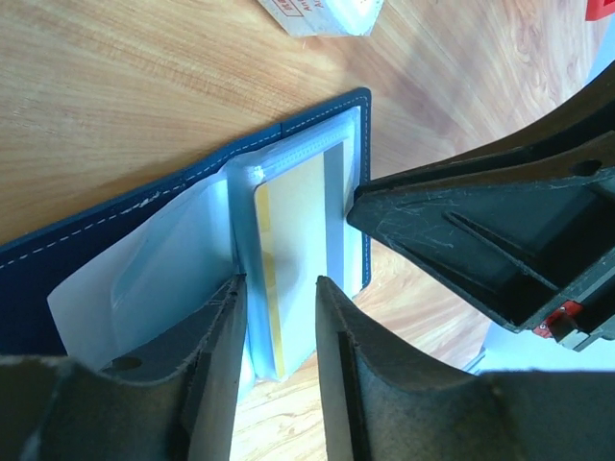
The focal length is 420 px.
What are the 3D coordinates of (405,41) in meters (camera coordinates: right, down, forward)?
(0.045, -0.087, 0.194)

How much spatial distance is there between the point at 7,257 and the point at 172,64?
0.197 ft

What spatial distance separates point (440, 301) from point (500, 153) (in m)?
0.253

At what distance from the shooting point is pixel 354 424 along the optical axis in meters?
0.074

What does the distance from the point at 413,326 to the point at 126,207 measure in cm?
29.7

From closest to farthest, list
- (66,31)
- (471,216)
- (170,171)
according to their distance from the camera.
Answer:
1. (66,31)
2. (170,171)
3. (471,216)

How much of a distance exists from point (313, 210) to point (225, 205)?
0.119 feet

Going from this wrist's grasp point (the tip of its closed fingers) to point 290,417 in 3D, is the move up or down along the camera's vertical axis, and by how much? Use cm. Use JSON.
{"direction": "down", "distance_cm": 8.3}

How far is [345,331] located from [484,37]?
9.85 inches

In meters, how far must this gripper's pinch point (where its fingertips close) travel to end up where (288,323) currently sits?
0.018

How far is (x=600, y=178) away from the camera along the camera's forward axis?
135mm

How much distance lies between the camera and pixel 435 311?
0.394 metres

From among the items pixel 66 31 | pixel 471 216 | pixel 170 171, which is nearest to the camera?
pixel 66 31

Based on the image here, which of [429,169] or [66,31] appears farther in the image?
[429,169]

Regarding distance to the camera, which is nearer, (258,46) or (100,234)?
(100,234)

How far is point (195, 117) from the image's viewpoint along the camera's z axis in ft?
0.376

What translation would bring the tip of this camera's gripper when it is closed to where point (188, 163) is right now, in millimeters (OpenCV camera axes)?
(-24, -38, -31)

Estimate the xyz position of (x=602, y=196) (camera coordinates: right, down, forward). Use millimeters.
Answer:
(99, -12, 146)

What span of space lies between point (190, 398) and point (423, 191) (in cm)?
11.9

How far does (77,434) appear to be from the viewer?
0.111 ft

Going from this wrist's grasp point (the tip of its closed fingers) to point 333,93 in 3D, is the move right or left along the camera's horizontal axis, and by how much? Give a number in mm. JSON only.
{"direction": "right", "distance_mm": 21}

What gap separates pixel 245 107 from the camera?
0.129 metres

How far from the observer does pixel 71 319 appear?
0.096 meters

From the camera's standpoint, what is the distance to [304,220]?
0.485 feet

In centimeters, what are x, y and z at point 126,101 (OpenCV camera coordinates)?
(-4.4, -3.1, 9.8)

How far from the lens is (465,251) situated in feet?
0.549

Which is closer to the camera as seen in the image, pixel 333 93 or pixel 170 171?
pixel 170 171
